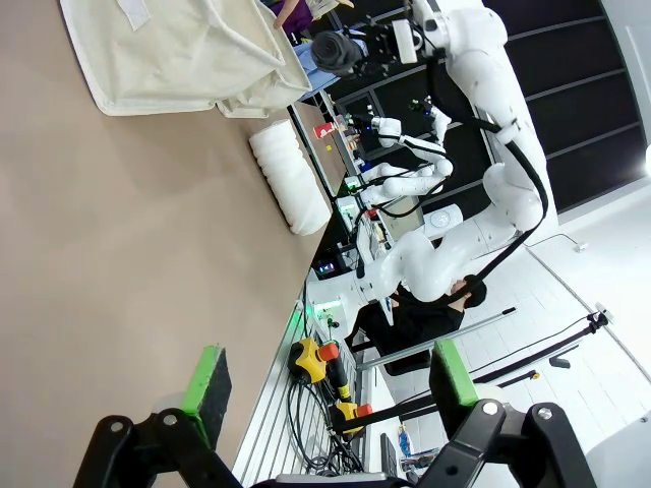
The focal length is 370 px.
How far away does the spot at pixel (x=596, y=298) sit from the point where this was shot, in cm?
Estimated at 267.9 centimeters.
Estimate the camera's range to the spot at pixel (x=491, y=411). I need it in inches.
The depth is 3.7 inches.
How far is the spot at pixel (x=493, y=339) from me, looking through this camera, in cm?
That's 304.8 centimeters.
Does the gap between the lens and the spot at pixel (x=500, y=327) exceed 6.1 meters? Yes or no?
no
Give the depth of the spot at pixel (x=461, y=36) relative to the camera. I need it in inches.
That's 22.6 inches.
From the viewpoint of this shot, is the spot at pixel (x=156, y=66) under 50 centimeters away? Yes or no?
yes
